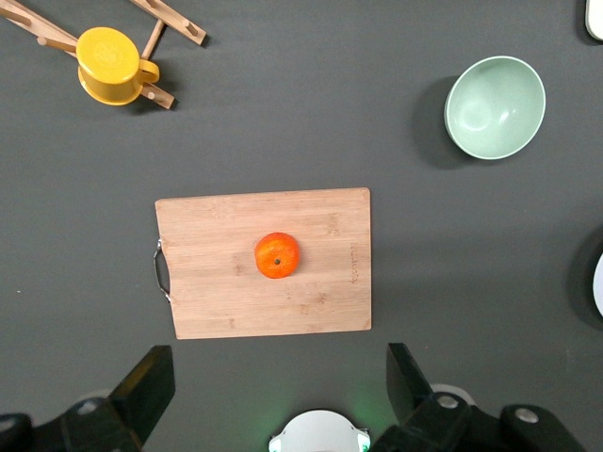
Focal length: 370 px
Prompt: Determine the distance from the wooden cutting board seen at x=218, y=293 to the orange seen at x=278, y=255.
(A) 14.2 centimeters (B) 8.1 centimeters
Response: (A) 14.2 centimeters

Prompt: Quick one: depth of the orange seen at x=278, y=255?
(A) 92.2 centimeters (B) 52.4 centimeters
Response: (B) 52.4 centimeters

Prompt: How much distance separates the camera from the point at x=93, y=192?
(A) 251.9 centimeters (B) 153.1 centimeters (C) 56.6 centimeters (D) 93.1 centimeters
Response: (C) 56.6 centimeters

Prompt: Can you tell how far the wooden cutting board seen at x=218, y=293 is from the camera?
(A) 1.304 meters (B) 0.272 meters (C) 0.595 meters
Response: (C) 0.595 meters

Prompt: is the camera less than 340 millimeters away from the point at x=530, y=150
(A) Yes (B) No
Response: (B) No

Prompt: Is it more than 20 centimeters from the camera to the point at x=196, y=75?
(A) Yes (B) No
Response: (A) Yes

